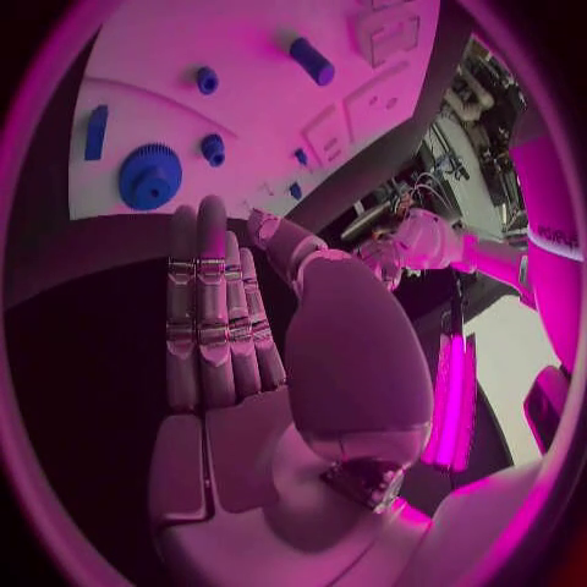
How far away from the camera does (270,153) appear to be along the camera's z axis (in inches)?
7.34

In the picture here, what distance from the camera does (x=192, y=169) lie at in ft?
0.457

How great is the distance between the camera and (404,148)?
0.337 m

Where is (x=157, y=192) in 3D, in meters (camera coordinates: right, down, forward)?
(-0.122, -0.075, 0.113)

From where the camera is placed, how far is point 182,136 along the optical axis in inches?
3.97

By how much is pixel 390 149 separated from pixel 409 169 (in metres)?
0.343

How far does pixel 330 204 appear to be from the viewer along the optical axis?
0.508 meters

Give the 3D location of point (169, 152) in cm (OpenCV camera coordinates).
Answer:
(-10.6, -10.0, 10.2)

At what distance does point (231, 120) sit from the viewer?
0.373 ft

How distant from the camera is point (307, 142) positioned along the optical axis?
19.7 centimetres

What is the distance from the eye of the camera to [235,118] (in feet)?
0.370

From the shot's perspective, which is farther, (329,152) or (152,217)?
(329,152)

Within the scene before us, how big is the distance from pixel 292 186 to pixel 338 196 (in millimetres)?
246

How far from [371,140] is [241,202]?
0.271 metres

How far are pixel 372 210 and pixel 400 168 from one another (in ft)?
3.408

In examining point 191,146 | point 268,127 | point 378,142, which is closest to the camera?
point 191,146

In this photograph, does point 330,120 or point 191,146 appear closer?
point 191,146

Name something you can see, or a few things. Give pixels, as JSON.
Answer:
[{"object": "gear", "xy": [151, 177]}]
